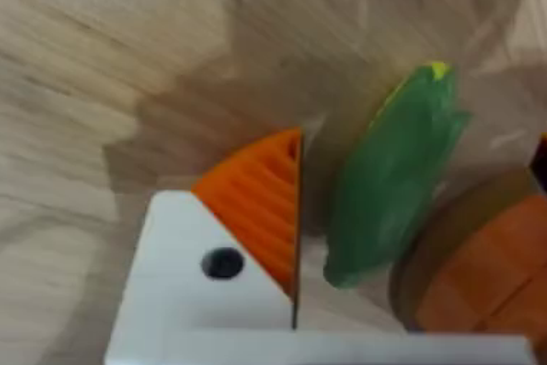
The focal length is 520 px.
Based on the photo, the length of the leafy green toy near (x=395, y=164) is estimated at 10.0cm.
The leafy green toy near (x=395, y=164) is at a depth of 19.9cm.
